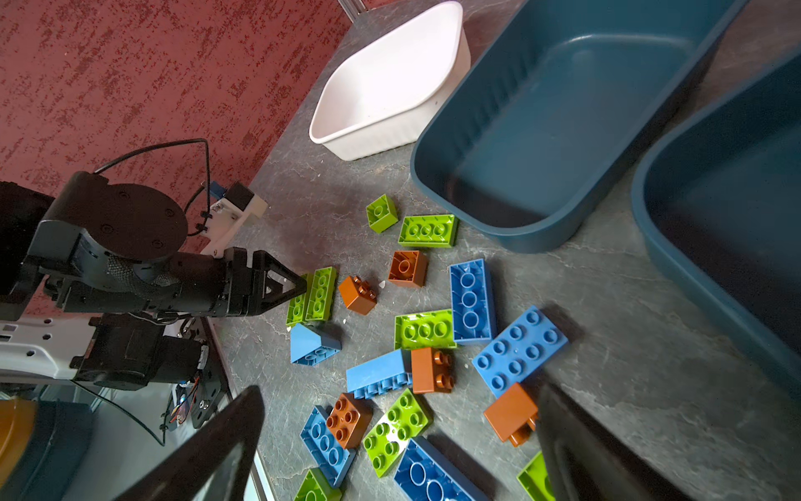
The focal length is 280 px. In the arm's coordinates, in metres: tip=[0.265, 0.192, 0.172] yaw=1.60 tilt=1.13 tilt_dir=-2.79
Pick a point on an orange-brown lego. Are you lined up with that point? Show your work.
Orange-brown lego: pixel (351, 414)
Spot straight below the gripper: (498, 417)
Offset right in the image ≈ -0.134 m
Offset up in the image ≈ 0.006 m
Image right, in the arm's axes = (cos(yaw), sin(yaw)) = (cos(1.60), sin(1.60)) = (-0.029, 1.000)
Image up, in the arm's axes = (-sin(yaw), cos(yaw)) = (-1.000, -0.029)
Move = offset right × image right + offset up × image up = -0.134 × (-0.029, 1.000) + 0.006 × (-1.000, -0.029) = (-0.002, -0.134) m
New position = tip + move = (0.265, 0.192) + (-0.002, -0.134) = (0.263, 0.058) m
Distance to move = √((-0.002)² + (-0.134)²) = 0.134 m
Lined up (within 0.02 m)? 0.134 ≥ 0.02, so no
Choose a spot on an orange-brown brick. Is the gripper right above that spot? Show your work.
Orange-brown brick: pixel (432, 362)
Spot straight below the gripper: (498, 417)
Offset right in the image ≈ -0.045 m
Offset up in the image ≈ 0.036 m
Image right, in the arm's axes = (cos(yaw), sin(yaw)) = (cos(1.60), sin(1.60)) = (-0.029, 1.000)
Image up, in the arm's axes = (-sin(yaw), cos(yaw)) = (-1.000, -0.029)
Move = offset right × image right + offset up × image up = -0.045 × (-0.029, 1.000) + 0.036 × (-1.000, -0.029) = (-0.035, -0.046) m
New position = tip + move = (0.265, 0.192) + (-0.035, -0.046) = (0.230, 0.146) m
Distance to move = √((-0.035)² + (-0.046)²) = 0.058 m
Lined up (within 0.02 m)? 0.058 ≥ 0.02, so no
